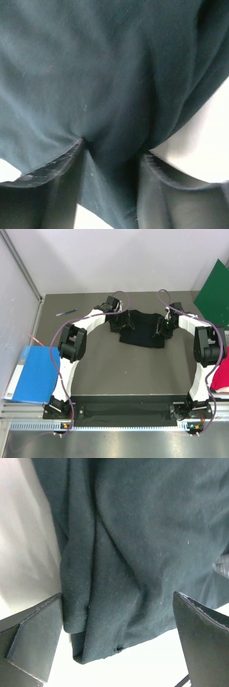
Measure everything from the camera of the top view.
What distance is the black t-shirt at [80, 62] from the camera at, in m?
about 0.111 m

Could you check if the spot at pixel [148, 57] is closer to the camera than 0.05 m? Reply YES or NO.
NO

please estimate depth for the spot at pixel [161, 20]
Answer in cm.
about 8.6 cm

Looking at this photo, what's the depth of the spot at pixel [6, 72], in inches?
about 5.3 in

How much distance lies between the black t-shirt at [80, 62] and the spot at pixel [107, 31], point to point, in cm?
about 2.5 cm

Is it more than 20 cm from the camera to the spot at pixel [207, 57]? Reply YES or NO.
NO

